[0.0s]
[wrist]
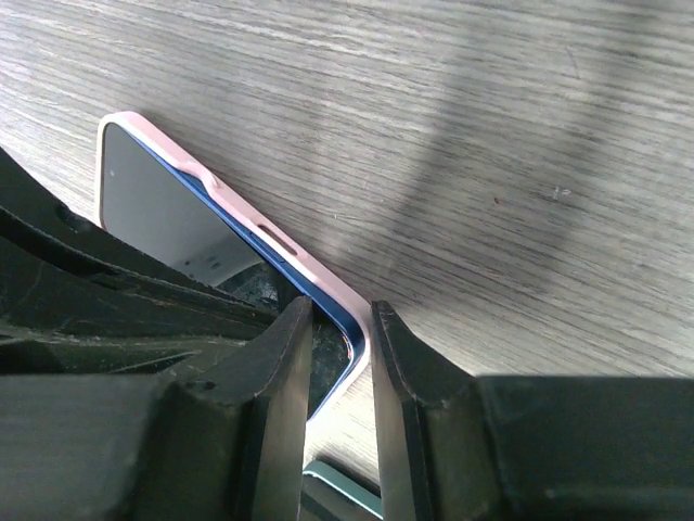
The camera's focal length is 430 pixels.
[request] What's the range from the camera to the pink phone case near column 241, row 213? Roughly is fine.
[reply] 16 centimetres.
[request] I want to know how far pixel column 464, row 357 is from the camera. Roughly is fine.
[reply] 14 centimetres.
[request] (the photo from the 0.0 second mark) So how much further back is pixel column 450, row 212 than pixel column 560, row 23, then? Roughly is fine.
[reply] 3 centimetres.
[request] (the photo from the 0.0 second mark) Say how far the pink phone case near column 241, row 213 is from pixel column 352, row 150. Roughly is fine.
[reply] 5 centimetres.
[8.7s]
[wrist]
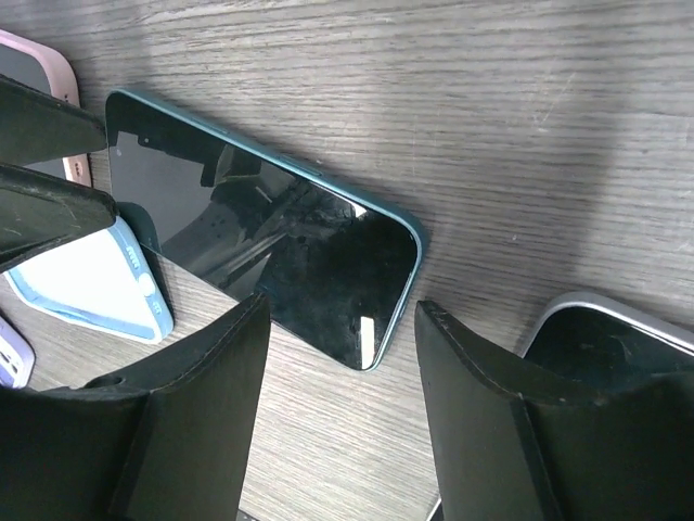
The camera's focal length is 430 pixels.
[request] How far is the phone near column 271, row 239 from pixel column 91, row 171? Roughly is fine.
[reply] 12 centimetres.
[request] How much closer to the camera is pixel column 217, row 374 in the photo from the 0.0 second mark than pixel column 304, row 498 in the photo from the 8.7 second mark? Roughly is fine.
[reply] 15 centimetres.
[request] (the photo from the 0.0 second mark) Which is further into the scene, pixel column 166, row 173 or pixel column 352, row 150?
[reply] Pixel column 166, row 173.
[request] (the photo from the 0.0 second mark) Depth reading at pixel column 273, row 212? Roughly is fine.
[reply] 16 centimetres.
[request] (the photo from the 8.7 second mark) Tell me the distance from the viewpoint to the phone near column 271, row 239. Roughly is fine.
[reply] 16 centimetres.
